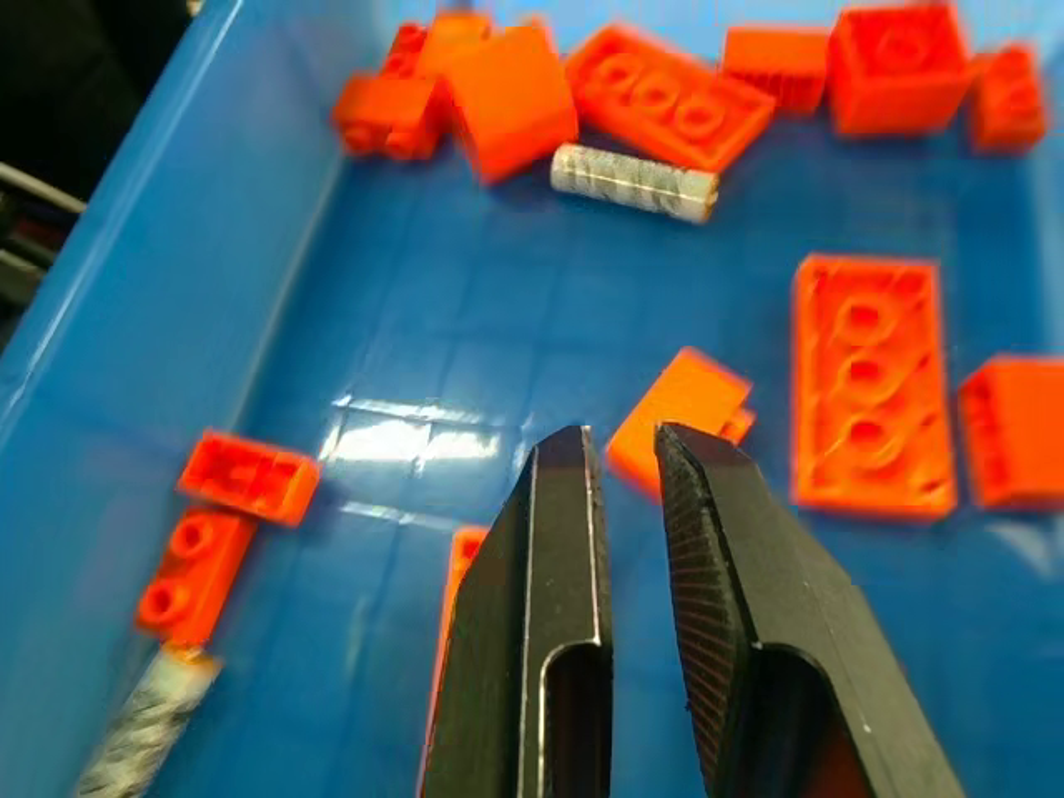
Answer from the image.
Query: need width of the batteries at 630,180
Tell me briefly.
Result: Edge to edge, the batteries at 630,180 spans 0.5 in.
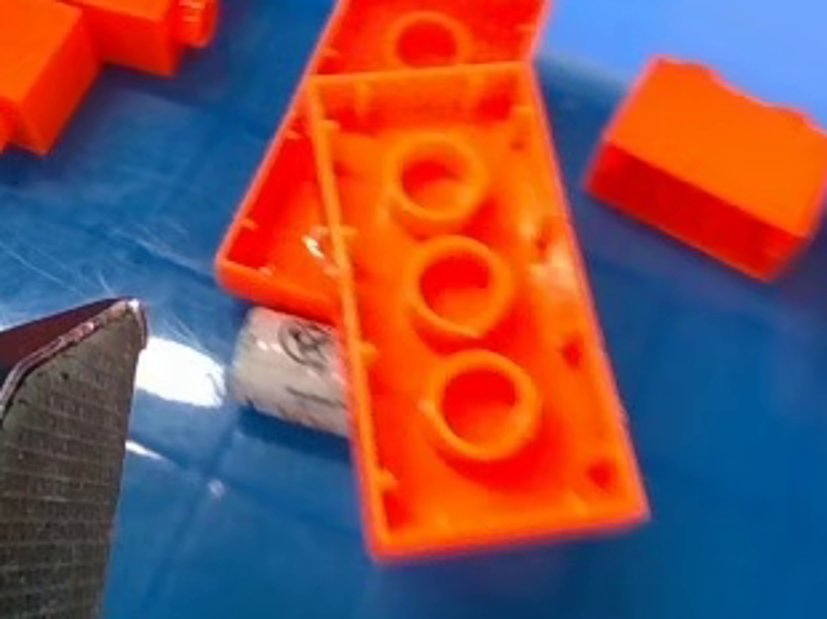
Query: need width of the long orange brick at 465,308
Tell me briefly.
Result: Edge to edge, the long orange brick at 465,308 spans 1.2 in.
